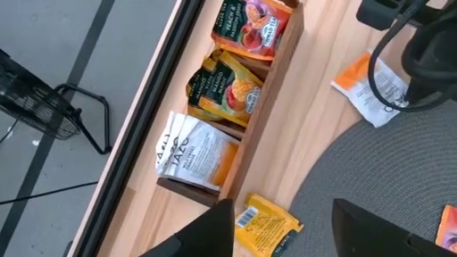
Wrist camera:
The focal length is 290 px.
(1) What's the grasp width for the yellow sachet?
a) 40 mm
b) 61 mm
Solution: b) 61 mm
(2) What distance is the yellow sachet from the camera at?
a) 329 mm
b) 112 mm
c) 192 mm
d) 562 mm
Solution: a) 329 mm
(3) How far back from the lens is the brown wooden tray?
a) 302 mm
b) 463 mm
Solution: a) 302 mm
